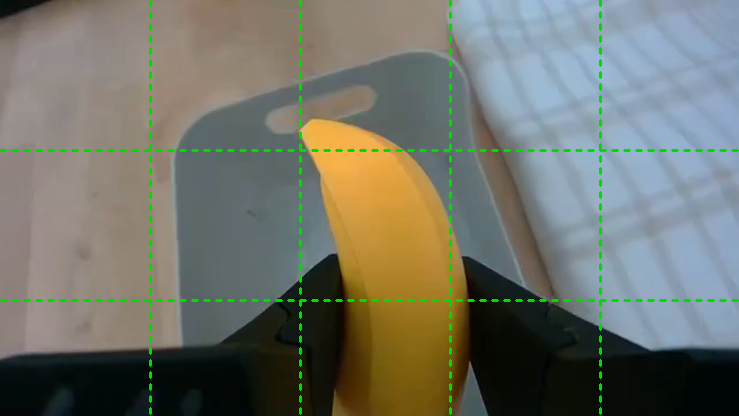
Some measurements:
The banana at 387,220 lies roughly 1.0 inches from the fingertips.
